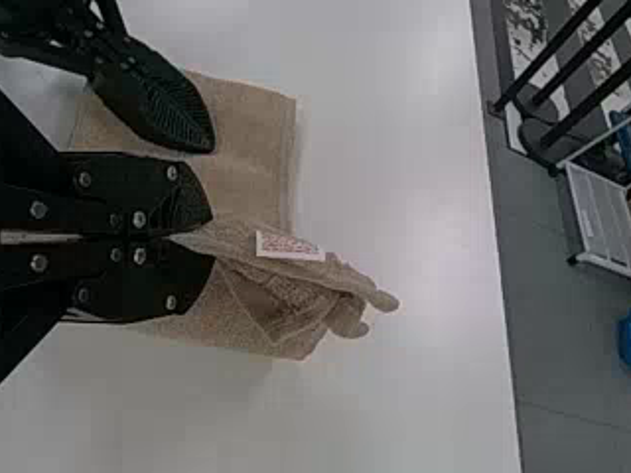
- straight-line distance the surface at column 89, row 26 to the surface at column 616, row 253: 204.6cm
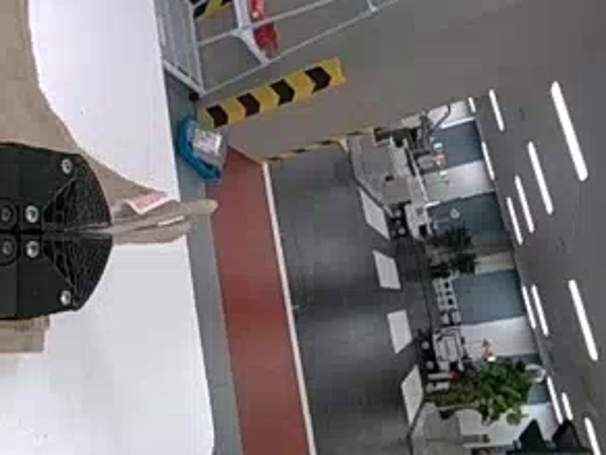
- straight-line distance the surface at column 223, row 306 to the surface at column 304, row 283: 131.8cm
